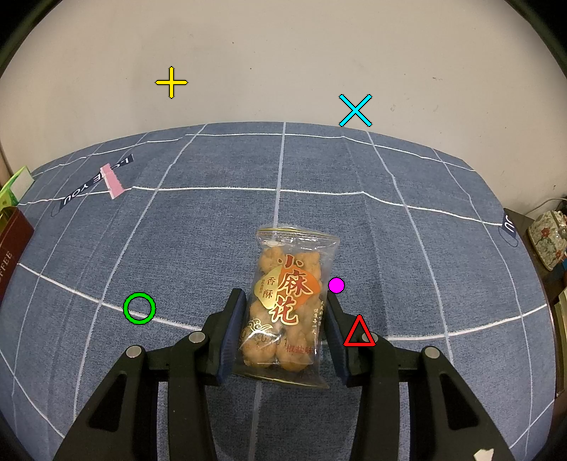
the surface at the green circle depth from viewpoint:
0.12 meters
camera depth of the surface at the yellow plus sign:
0.24 meters
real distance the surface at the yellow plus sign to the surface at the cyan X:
0.29 meters
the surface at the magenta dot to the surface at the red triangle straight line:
0.05 meters
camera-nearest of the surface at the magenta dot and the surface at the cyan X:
the surface at the magenta dot
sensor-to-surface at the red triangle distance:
0.08 meters
